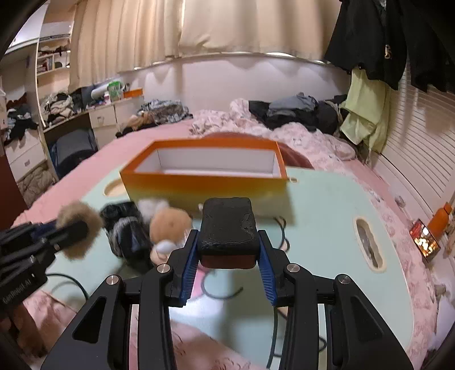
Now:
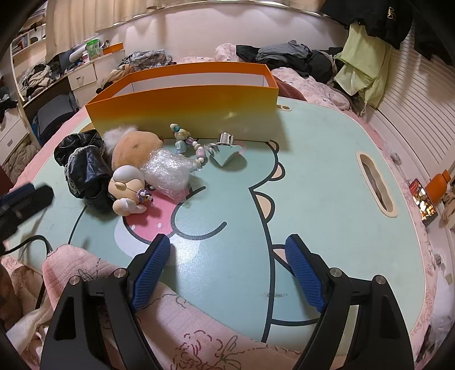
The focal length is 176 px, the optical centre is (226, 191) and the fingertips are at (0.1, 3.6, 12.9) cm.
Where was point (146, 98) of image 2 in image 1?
[177, 180]
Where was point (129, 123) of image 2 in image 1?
[161, 196]
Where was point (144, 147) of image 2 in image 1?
[178, 225]
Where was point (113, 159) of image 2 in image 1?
[151, 231]
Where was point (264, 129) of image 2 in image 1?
[274, 207]
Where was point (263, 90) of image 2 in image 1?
[274, 182]
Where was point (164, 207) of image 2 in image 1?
[196, 274]
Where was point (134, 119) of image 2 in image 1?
[165, 192]
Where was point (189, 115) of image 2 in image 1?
[212, 194]
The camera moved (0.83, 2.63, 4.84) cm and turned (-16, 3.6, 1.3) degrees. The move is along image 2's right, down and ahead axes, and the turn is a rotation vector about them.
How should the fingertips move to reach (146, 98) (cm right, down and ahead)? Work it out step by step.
In image 1: (177, 180)
Lens distortion: too large to triangulate
Estimated depth: about 15.2 cm
Right of the camera: about -8.3 cm
Down from the camera: about -9.7 cm
From the fingertips = (right, down, depth) - fingertips = (-8.3, -9.7, 15.2) - (0.1, 3.6, 12.9) = (-8.4, -13.3, 2.3) cm
Between the fingers? no
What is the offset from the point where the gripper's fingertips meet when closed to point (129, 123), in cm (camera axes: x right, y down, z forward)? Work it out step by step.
In image 1: (161, 196)
Lens distortion: too large to triangulate
Estimated depth: about 17.7 cm
Right of the camera: about -11.6 cm
Down from the camera: about -8.1 cm
From the fingertips = (right, down, depth) - fingertips = (-11.6, -8.1, 17.7) - (0.1, 3.6, 12.9) = (-11.7, -11.7, 4.8) cm
Between the fingers? no
